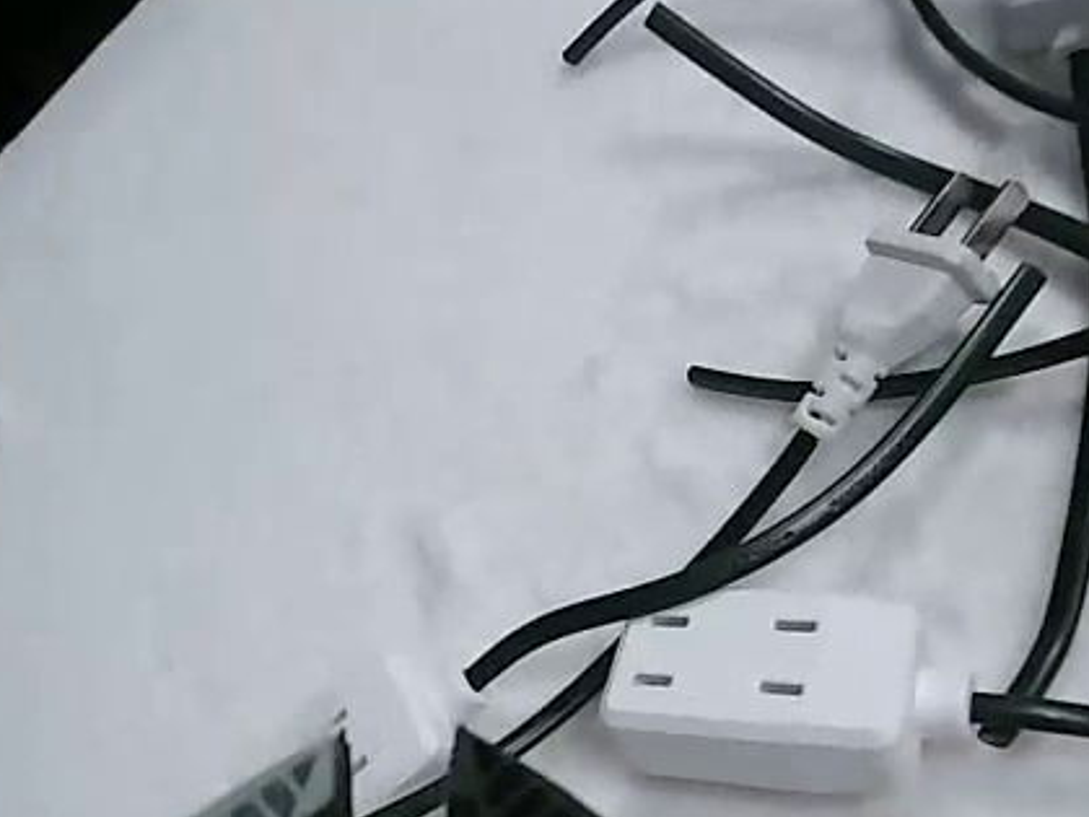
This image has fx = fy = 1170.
How much length does the plug located at x=742, y=688 have, in metres? Roughly is fine. Answer in JSON. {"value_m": 0.06}
Hey, how wide's the plug located at x=742, y=688, in metres? Roughly is fine. Answer in JSON. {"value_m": 0.03}
